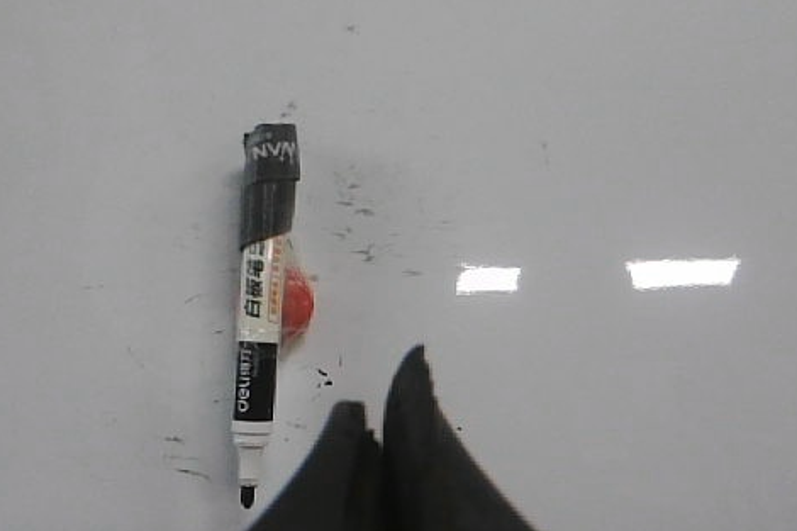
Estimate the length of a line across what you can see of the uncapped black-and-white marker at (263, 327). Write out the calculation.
Actual span ≈ 14.3 cm
Endpoints: (255, 500), (273, 123)
Span in pixels = √((273 - 255)² + (500 - 123)²) = 377 px
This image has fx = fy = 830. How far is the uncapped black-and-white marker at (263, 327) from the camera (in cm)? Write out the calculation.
Depth = focal length · actual span / span in pixels = 830 · 14.3 / 377 = 31.5 cm
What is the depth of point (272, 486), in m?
0.320
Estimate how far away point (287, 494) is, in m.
0.093
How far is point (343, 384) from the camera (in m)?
0.322
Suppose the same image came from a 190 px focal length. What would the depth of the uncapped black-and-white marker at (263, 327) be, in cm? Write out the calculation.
Depth = focal length · actual span / span in pixels = 190 · 14.3 / 377 = 7.2 cm
